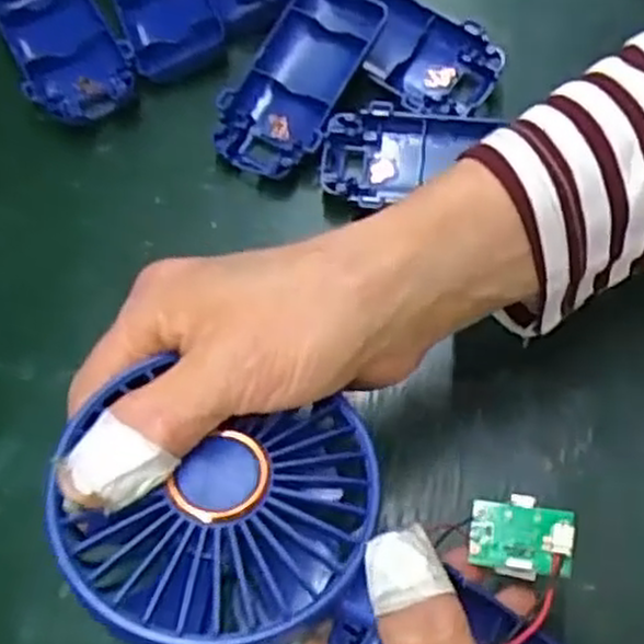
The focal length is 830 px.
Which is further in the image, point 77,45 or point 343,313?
point 77,45

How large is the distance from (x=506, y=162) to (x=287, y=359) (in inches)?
3.60

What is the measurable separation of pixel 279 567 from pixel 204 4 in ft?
0.963

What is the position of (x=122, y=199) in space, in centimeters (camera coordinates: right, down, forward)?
(-8.9, -5.5, 38.1)

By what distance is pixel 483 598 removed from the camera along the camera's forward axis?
23.7cm

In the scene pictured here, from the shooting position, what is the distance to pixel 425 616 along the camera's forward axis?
20.3 cm

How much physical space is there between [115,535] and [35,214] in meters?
0.212

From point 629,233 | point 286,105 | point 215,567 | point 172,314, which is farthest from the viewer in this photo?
point 286,105

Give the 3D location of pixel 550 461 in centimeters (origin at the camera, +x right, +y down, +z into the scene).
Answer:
(8.9, 5.4, 31.9)

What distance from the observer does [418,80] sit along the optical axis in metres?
0.392

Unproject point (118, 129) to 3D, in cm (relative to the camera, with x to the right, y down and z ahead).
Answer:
(-9.4, -8.9, 39.7)

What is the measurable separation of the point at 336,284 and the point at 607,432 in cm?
15.3

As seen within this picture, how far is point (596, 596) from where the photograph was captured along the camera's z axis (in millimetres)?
290

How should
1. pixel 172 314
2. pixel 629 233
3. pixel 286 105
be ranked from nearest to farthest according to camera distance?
pixel 172 314, pixel 629 233, pixel 286 105

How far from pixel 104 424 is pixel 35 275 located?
6.96 inches

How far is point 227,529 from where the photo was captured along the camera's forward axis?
0.212 metres

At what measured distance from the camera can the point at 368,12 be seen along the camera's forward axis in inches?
15.17

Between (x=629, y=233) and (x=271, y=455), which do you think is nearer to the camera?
(x=271, y=455)

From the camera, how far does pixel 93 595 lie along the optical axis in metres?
0.203

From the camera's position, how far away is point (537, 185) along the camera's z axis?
0.245 meters

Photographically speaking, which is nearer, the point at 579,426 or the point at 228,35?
the point at 579,426

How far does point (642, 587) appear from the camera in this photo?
0.950 feet

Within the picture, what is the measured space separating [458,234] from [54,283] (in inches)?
7.89
